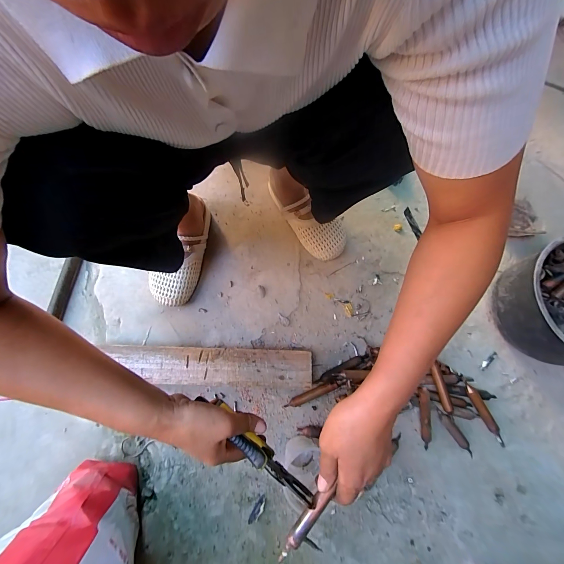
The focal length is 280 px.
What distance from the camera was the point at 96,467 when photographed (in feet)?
1.663

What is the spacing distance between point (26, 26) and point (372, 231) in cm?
61.8

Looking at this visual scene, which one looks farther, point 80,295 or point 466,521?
point 80,295

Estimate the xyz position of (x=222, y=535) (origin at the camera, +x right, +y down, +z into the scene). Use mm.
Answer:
(-108, 460, 499)

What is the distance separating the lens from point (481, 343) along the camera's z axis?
1.878ft

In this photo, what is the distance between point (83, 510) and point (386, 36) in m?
0.657

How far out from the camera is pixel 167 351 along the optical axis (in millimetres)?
536

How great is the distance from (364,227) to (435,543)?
0.624 m

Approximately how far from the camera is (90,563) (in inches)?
14.16

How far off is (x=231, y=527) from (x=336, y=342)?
0.392 meters

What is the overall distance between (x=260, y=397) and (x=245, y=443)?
253 mm

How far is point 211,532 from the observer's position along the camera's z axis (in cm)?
50.1

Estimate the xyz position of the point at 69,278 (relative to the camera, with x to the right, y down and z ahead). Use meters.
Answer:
(-0.501, -0.007, 0.650)

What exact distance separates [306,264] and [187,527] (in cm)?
55.5

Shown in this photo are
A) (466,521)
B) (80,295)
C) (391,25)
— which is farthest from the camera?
(80,295)

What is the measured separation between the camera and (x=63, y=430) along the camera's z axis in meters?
0.585

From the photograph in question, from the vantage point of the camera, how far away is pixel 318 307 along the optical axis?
23.90 inches

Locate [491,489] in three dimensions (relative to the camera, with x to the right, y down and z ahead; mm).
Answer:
(387, 384, 508)

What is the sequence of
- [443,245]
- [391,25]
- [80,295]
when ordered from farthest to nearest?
[80,295] > [443,245] > [391,25]

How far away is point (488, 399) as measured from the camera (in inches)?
21.42

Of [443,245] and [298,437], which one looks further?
[298,437]

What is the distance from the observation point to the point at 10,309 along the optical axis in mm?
259
